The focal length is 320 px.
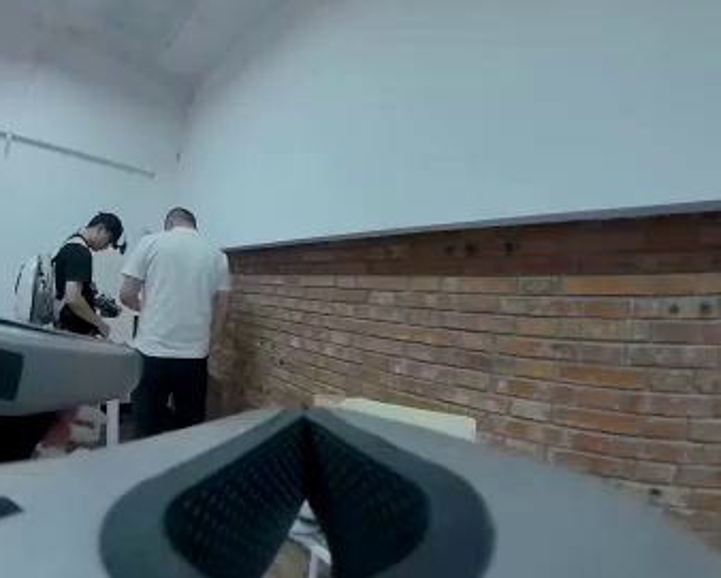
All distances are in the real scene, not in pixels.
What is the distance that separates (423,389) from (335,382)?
1.294ft

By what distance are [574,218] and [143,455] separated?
0.92 metres

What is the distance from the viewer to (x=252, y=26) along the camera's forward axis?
1.80 meters

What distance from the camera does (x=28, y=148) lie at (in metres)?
1.45

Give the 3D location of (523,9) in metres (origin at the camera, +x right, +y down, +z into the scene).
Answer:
(0.532, -0.830, 0.740)

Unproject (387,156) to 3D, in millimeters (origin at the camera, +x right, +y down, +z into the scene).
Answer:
(99, -452, 1053)

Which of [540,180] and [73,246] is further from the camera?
[73,246]

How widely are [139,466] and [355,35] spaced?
63.65 inches

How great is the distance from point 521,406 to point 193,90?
134.82 inches

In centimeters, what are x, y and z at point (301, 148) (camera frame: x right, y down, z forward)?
(-25.8, -64.0, 135.5)

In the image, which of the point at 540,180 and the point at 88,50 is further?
the point at 88,50

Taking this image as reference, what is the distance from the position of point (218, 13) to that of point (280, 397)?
254.2 centimetres

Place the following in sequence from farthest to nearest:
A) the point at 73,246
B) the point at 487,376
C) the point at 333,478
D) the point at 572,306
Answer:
the point at 73,246 > the point at 487,376 > the point at 572,306 > the point at 333,478

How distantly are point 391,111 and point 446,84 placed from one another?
222 mm

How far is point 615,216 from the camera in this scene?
2.254ft

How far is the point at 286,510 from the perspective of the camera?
3.84 inches

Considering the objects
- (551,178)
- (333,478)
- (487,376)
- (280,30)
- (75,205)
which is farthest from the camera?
(75,205)

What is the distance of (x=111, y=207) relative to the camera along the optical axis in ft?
6.69

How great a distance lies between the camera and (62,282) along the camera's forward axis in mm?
1319

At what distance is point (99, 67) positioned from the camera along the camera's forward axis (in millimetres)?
1744

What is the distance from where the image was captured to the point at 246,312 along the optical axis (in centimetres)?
177.5

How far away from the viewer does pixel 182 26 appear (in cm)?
172.1

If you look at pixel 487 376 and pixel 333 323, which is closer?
pixel 487 376
